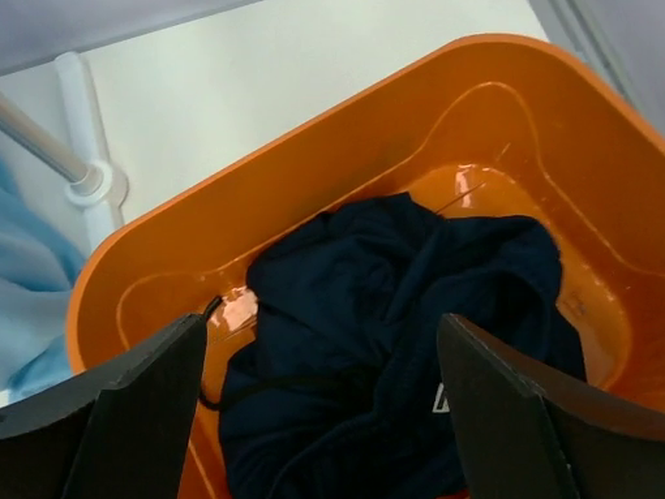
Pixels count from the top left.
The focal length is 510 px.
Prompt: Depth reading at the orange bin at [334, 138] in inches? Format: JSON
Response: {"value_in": 14.7}

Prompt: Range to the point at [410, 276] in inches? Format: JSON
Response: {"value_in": 14.6}

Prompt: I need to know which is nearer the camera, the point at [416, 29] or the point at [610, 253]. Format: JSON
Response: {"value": "point at [610, 253]"}

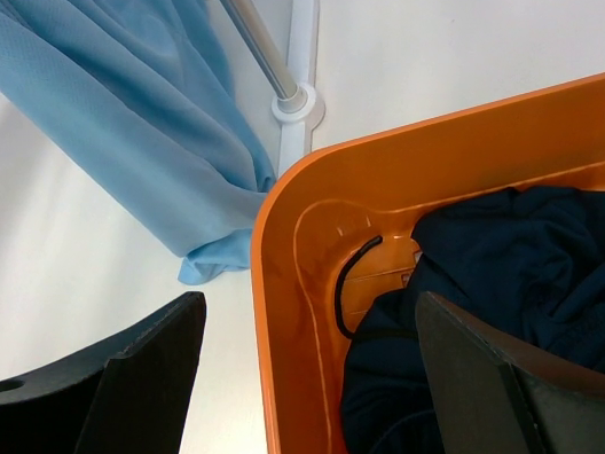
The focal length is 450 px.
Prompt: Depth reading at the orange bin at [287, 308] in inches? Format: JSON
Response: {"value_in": 12.4}

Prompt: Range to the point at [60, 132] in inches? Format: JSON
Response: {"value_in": 10.4}

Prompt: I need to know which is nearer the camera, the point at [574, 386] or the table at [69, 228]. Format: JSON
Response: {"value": "point at [574, 386]"}

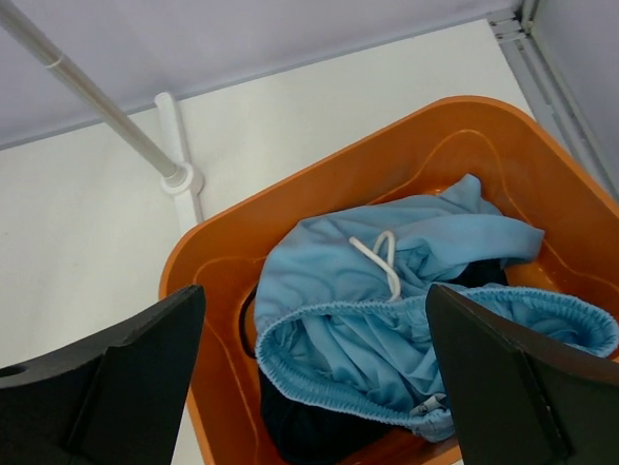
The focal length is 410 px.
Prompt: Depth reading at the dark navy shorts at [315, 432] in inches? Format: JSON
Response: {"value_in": 15.1}

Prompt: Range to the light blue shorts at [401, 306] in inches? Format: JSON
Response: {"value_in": 13.1}

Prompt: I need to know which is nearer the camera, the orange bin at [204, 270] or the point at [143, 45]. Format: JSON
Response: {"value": "orange bin at [204, 270]"}

